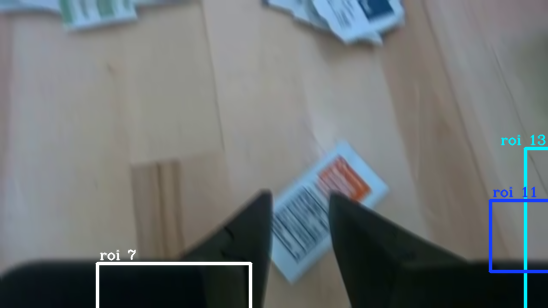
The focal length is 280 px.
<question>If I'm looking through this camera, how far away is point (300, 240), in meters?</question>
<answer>0.124 m.</answer>
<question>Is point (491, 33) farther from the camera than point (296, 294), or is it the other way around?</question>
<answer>Point (491, 33).</answer>
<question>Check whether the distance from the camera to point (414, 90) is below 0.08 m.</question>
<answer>Nope.</answer>
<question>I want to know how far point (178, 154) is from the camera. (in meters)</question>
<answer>0.129 m.</answer>
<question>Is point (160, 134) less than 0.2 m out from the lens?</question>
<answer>Yep.</answer>
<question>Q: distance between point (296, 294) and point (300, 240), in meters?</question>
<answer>0.022 m.</answer>
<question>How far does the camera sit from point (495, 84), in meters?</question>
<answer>0.147 m.</answer>
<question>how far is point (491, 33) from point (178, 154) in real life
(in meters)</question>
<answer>0.180 m.</answer>
